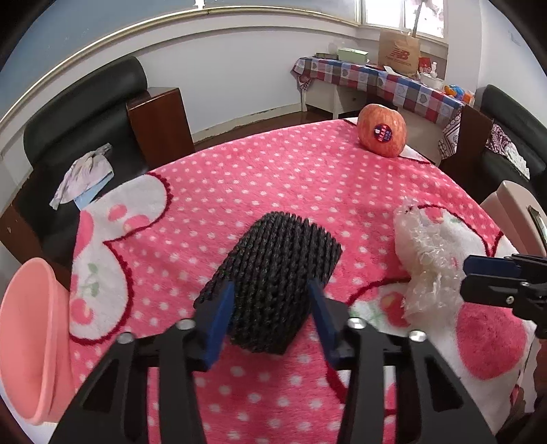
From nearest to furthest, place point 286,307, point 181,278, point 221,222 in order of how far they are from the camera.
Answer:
point 286,307 < point 181,278 < point 221,222

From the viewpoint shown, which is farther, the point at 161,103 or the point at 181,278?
the point at 161,103

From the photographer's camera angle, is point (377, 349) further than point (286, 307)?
No

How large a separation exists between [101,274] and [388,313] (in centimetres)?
26.2

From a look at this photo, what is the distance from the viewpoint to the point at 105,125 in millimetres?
689

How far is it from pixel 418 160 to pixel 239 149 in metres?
0.26

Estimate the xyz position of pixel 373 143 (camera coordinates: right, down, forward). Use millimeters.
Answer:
(138, -120, 245)

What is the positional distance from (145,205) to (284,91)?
5.613ft

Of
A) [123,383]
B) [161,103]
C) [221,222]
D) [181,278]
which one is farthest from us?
[161,103]

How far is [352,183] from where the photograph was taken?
0.22 m

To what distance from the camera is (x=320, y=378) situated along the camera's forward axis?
107 mm

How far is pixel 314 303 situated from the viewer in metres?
0.10

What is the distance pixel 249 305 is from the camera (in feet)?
0.39

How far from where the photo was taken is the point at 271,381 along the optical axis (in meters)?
0.11

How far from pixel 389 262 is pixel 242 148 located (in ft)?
0.73

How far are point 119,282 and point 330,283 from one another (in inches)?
7.37

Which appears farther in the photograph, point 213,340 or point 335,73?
point 335,73

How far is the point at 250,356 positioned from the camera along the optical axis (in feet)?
0.40

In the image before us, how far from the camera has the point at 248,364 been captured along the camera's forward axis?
0.382 feet

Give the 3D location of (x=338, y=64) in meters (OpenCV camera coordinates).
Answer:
(0.465, -1.166, 1.068)

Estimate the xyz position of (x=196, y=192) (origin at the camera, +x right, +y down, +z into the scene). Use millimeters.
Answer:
(-85, -44, 224)

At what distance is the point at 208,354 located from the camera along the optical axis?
66 millimetres

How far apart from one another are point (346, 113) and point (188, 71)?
1.29 m
